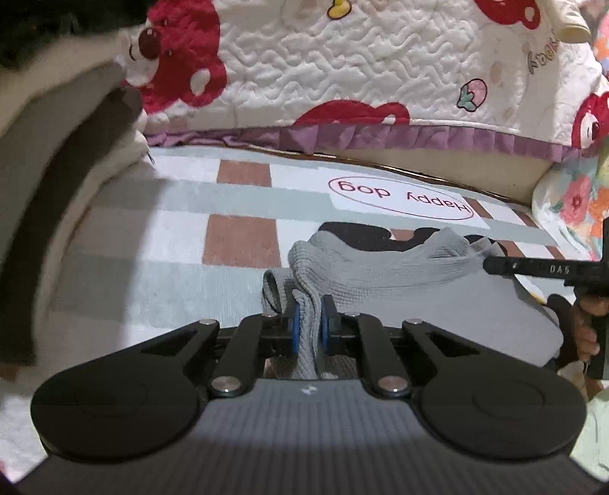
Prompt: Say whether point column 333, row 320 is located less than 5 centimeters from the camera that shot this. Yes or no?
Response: no

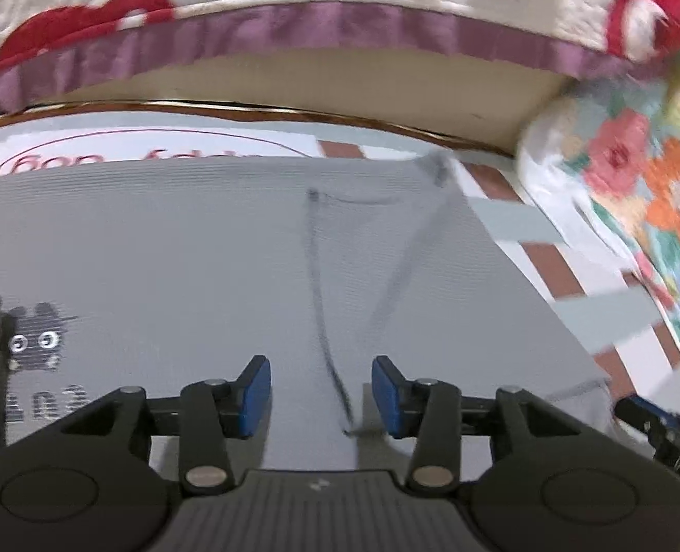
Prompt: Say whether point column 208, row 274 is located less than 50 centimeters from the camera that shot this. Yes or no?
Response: yes

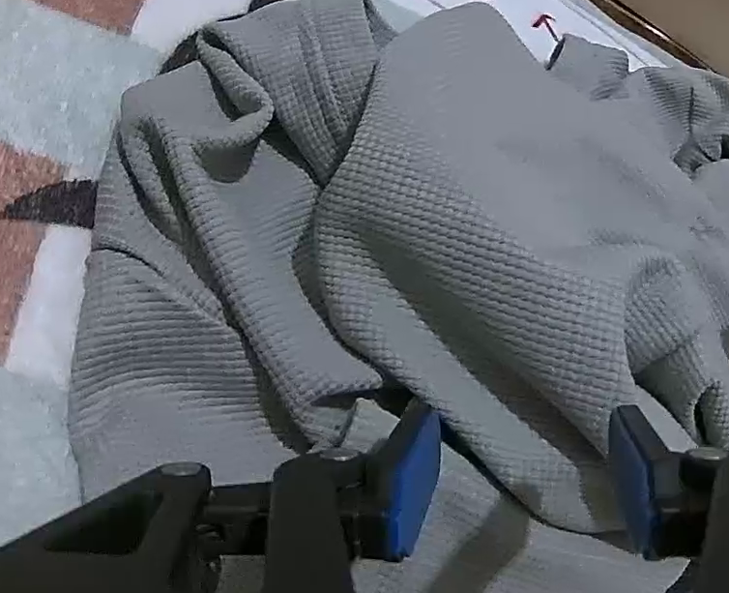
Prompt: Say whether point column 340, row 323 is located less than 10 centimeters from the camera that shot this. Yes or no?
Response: no

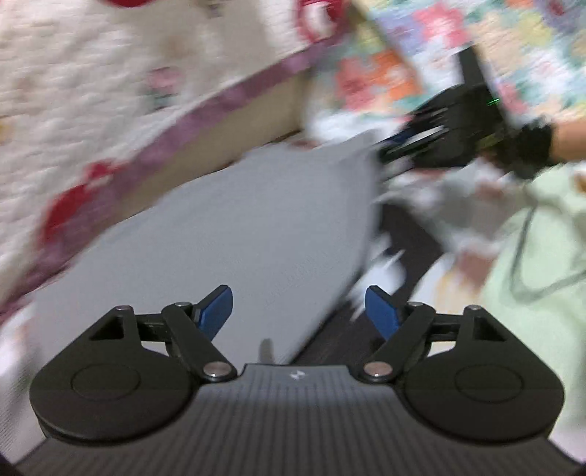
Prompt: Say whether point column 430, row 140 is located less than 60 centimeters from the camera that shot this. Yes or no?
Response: yes

